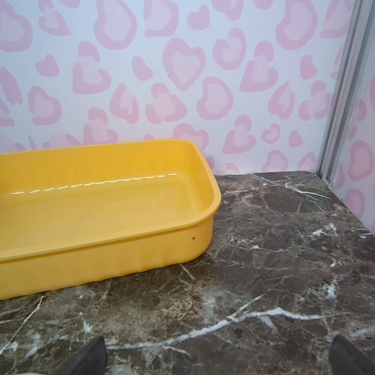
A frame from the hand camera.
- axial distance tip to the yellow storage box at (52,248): 9.9 centimetres
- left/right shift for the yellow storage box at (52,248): Left by 15.1 centimetres
